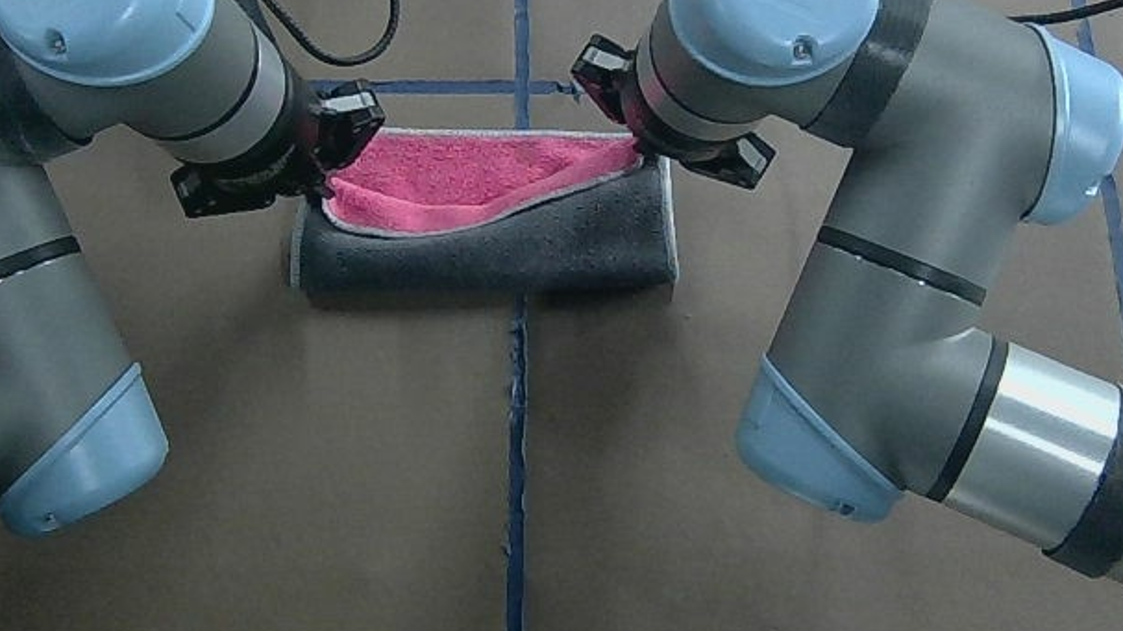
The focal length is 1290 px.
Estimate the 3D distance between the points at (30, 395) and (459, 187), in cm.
38.0
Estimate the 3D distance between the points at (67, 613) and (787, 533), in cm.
43.4
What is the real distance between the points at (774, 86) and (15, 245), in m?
0.317
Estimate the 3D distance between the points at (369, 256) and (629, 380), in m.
0.183
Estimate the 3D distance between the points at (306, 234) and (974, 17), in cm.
46.0
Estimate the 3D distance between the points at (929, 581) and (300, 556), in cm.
38.3
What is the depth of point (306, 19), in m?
0.919
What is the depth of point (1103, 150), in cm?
52.5
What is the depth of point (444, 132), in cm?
88.5
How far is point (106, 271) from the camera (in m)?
0.853
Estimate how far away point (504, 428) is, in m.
0.810
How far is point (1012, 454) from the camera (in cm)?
51.6
